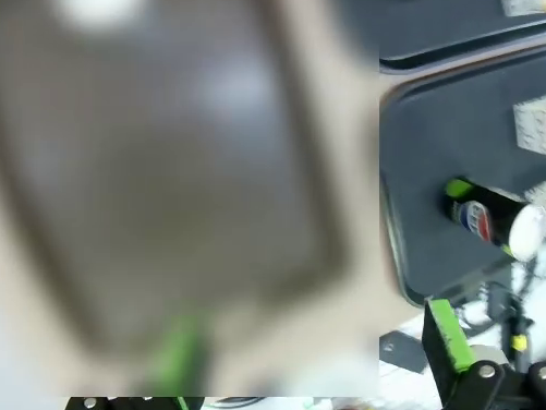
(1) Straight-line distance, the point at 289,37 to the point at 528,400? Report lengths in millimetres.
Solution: 316 millimetres
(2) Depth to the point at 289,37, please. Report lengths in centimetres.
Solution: 32.1 centimetres
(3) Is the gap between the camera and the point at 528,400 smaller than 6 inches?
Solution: yep
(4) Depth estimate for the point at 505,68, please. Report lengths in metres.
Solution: 0.366 metres
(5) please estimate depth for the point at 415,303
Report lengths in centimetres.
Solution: 42.8 centimetres
